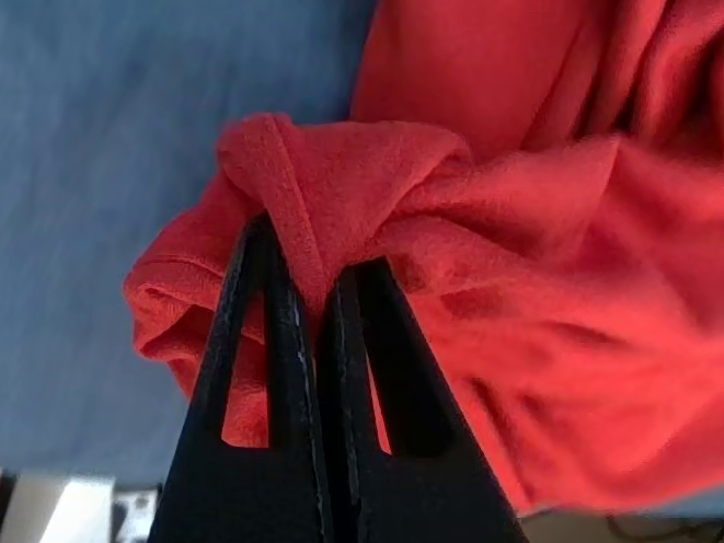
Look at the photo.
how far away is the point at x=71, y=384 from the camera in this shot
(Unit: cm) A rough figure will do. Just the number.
19

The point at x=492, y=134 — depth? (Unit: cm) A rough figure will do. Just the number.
17

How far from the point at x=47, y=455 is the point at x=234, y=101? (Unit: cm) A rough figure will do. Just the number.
13

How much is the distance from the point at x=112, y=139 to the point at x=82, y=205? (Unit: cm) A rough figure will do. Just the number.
2

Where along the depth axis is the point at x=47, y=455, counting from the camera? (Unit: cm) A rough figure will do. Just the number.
21

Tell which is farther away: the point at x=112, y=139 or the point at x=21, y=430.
point at x=21, y=430

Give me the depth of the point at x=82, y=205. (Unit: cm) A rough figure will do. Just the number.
16

